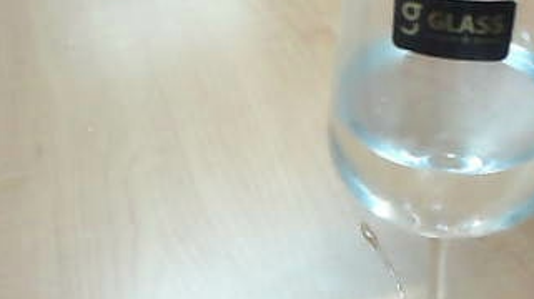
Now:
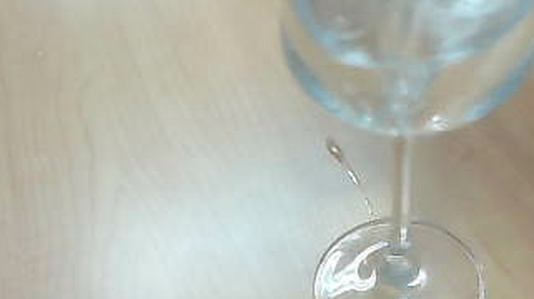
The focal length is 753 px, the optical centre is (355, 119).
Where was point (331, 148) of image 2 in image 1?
[366, 233]
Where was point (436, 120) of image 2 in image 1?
[474, 225]
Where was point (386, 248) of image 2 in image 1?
out of view
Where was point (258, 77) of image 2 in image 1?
[297, 159]
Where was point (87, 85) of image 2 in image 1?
[133, 162]
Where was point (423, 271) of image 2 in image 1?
out of view
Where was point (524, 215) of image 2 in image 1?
out of view
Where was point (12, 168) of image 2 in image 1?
[59, 242]
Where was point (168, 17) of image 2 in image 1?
[213, 97]
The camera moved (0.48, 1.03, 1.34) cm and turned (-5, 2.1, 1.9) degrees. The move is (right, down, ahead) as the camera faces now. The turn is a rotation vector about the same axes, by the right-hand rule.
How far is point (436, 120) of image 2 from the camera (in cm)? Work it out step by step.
Match in image 1: (474, 225)
Lens distortion: small
Without the rotation = (474, 225) rotated by (5, -2.1, -1.9) degrees = (447, 155)
Parallax in y = 155 - 120 = 35 px
Pixels from centre = 155 - 119 = 36 px
Depth = (focal length * move down - pixels from centre * move ahead) / parallax = (753 * 1.03 - 36 * 1.34) / 35 = (775.59 - 48.24) / 35 = 727.35 / 35 = 20.8 cm
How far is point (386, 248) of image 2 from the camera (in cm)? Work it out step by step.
Match in image 1: out of view, so can't triangulate
Depth ~ 33.8 cm
